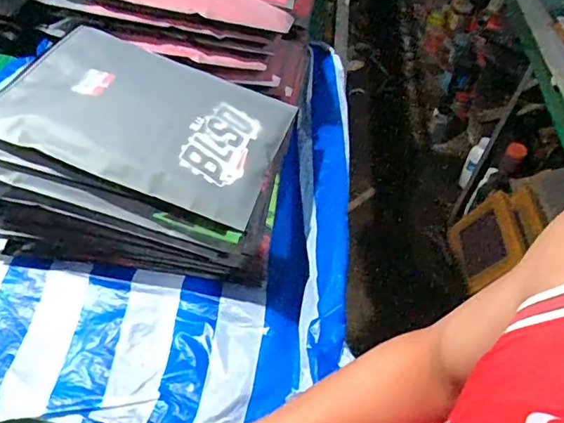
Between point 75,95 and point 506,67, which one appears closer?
point 75,95

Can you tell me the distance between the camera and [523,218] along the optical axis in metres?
1.732

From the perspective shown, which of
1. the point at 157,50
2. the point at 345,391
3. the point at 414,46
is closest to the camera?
the point at 345,391

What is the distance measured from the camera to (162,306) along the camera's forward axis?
0.664 m

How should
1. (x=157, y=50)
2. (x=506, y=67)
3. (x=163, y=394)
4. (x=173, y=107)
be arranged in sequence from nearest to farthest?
(x=163, y=394) < (x=173, y=107) < (x=157, y=50) < (x=506, y=67)

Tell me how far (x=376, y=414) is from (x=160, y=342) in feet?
1.007

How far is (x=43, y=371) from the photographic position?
23.58 inches

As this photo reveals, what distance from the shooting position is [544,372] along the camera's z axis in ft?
0.837

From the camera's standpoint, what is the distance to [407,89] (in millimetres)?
2506

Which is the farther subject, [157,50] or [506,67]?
[506,67]

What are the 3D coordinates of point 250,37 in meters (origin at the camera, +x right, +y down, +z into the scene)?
(-0.046, -0.253, 0.730)

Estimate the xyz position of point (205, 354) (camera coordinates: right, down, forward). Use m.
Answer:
(-0.094, 0.176, 0.632)

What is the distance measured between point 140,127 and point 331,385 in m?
0.381

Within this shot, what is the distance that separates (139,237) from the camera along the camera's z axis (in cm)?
62.6

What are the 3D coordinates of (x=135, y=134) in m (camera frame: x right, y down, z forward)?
(-0.179, -0.094, 0.618)

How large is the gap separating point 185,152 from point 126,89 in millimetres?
121

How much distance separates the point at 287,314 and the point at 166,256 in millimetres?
174

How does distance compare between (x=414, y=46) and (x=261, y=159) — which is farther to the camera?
(x=414, y=46)

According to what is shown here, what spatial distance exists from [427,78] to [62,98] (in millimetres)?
2143

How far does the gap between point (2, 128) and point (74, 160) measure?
9.0 cm

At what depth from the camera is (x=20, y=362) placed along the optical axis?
0.600 metres

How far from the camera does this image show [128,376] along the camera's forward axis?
607mm

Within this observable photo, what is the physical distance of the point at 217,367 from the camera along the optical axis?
0.624m
